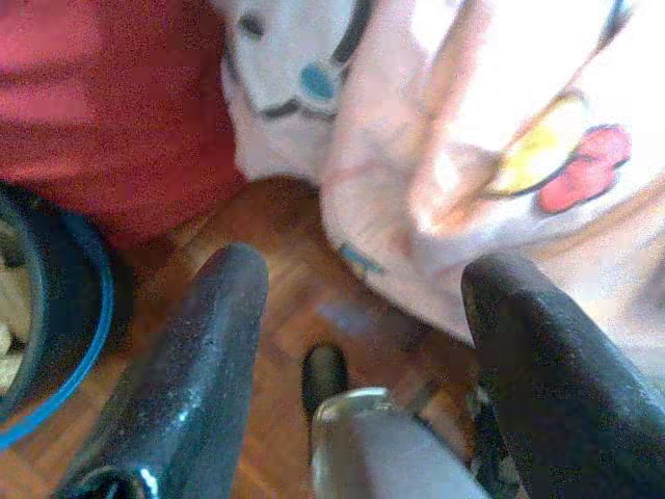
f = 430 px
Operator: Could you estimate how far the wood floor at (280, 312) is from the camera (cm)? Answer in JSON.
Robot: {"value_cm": 66.1}
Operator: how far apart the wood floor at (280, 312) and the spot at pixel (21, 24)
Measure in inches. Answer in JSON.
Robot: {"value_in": 18.9}
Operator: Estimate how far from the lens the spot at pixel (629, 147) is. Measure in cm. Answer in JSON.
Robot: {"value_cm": 22.9}
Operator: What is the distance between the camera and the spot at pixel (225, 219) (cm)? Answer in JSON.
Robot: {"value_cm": 67.5}
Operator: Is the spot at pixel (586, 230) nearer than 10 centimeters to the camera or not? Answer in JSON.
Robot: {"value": false}
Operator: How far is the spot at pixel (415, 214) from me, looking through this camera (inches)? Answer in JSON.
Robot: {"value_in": 10.9}
